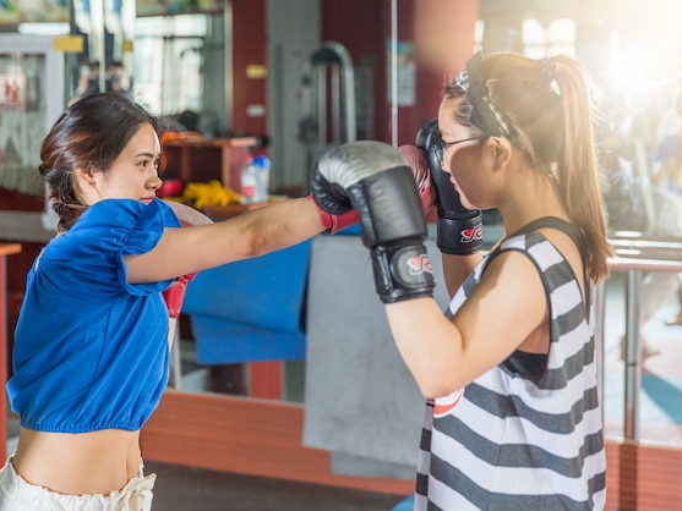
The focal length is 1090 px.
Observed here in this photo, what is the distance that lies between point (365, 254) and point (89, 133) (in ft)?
7.45

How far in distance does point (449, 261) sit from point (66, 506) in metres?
0.83

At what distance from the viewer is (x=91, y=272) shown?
5.92 ft

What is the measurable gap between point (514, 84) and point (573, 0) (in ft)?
16.7

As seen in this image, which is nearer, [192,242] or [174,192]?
[192,242]

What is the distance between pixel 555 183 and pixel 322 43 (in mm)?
12575

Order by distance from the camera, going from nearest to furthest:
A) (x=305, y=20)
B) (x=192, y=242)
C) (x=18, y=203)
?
(x=192, y=242) < (x=18, y=203) < (x=305, y=20)

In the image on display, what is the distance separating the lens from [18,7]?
19.6 feet

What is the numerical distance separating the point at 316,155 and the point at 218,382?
7.95 m

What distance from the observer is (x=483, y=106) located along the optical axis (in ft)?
5.47

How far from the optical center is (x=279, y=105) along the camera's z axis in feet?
42.8

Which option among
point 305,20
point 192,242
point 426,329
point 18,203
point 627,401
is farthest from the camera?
point 305,20

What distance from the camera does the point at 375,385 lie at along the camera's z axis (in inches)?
165

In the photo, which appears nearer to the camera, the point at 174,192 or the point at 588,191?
the point at 588,191

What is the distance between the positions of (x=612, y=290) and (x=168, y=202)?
554cm

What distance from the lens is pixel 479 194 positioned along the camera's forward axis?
1683 millimetres

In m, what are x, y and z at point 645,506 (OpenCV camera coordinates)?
(1.09, 0.90, 3.92)

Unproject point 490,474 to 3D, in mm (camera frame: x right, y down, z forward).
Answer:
(225, 331, 1644)

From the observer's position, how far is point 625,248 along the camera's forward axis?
3.80 m

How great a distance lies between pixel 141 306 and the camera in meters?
1.94

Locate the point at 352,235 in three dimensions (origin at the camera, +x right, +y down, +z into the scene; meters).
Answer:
(0.04, -0.08, 4.38)

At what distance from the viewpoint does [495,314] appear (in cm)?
153

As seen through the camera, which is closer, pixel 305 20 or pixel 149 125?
pixel 149 125
